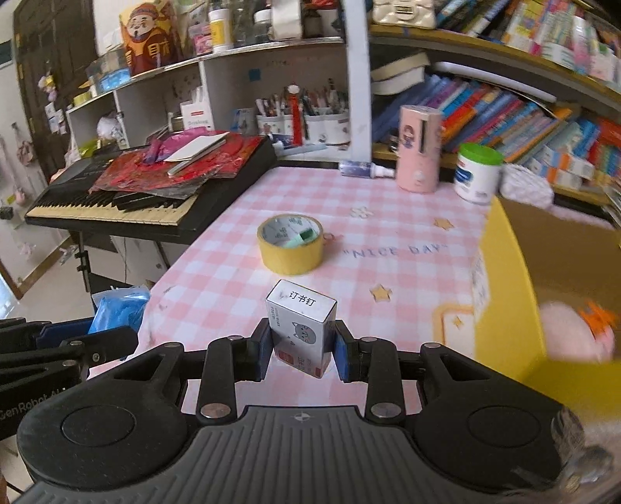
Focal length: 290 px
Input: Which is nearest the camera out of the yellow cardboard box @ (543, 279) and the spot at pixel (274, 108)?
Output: the yellow cardboard box @ (543, 279)
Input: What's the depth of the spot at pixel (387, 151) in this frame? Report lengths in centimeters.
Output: 60.1 centimeters
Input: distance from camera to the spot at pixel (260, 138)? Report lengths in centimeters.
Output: 64.1 centimeters
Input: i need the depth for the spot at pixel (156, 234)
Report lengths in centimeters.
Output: 50.9 centimeters
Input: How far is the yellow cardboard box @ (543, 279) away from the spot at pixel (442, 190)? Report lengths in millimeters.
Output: 294 millimeters
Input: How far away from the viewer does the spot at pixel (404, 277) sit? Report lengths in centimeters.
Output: 34.9 centimeters
